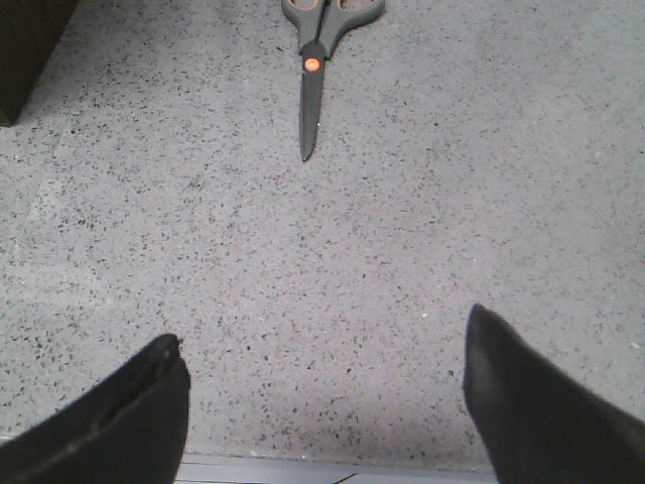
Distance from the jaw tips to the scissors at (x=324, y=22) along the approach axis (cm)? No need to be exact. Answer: 31
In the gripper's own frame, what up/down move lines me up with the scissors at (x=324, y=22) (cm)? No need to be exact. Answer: up 9
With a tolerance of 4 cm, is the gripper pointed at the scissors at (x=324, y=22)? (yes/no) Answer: No.
